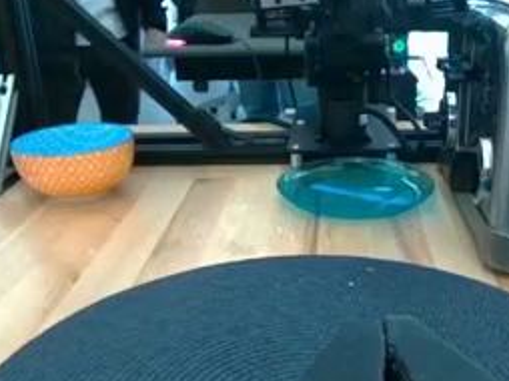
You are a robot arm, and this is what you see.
Would a finger opening of 0.06 m be too small for the bowl at (x=75, y=159)? Yes or no? yes
Right or left: which way would the bowl at (x=75, y=159) need to move to be horizontally centred in the frame? right
